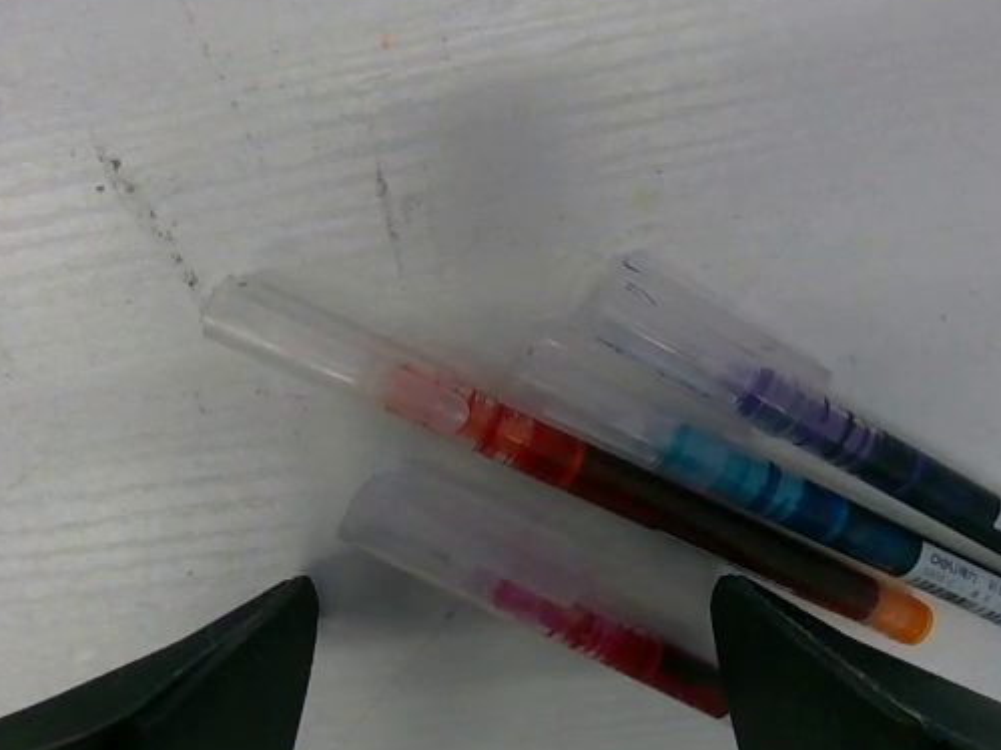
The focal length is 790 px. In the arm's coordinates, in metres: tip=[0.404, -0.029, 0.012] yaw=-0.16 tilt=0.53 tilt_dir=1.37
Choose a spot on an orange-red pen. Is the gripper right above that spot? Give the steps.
Orange-red pen: pixel (664, 500)
Where the gripper would land: (512, 557)
Error right in the picture ≈ 0.027 m
Error up in the picture ≈ 0.014 m
Picture right, in the arm's axes = (cos(yaw), sin(yaw)) = (cos(-0.16), sin(-0.16)) = (0.987, -0.159)
Picture up, in the arm's axes = (-sin(yaw), cos(yaw)) = (0.159, 0.987)
Move = error right · picture right + error up · picture up = 0.027 · (0.987, -0.159) + 0.014 · (0.159, 0.987) = (0.029, 0.010) m
Goal = tip + move = (0.404, -0.029) + (0.029, 0.010) = (0.433, -0.019) m
Distance to move = √(0.029² + 0.010²) = 0.031 m
Lined up (within 0.02 m)? 0.031 ≥ 0.02, so no
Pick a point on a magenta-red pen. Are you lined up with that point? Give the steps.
Magenta-red pen: pixel (616, 642)
Where the gripper would land: (512, 557)
Error right in the picture ≈ 0.020 m
Error up in the picture ≈ -0.017 m
Picture right, in the arm's axes = (cos(yaw), sin(yaw)) = (cos(-0.16), sin(-0.16)) = (0.987, -0.159)
Picture up, in the arm's axes = (-sin(yaw), cos(yaw)) = (0.159, 0.987)
Move = error right · picture right + error up · picture up = 0.020 · (0.987, -0.159) + (-0.017) · (0.159, 0.987) = (0.017, -0.020) m
Goal = tip + move = (0.404, -0.029) + (0.017, -0.020) = (0.421, -0.049) m
Distance to move = √(0.017² + (-0.020)²) = 0.026 m
Lined up (within 0.02 m)? 0.026 ≥ 0.02, so no
